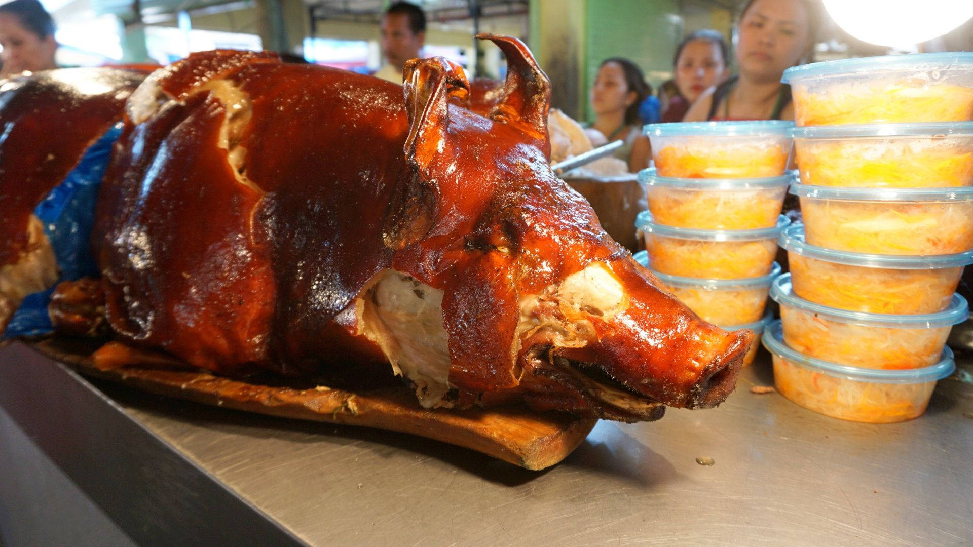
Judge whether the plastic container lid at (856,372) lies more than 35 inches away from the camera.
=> no
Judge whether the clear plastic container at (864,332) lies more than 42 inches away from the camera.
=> no
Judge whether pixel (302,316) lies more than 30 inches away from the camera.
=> no
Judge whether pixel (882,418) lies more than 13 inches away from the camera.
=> yes
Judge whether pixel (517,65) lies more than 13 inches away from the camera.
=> yes
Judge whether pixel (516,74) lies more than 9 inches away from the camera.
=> yes
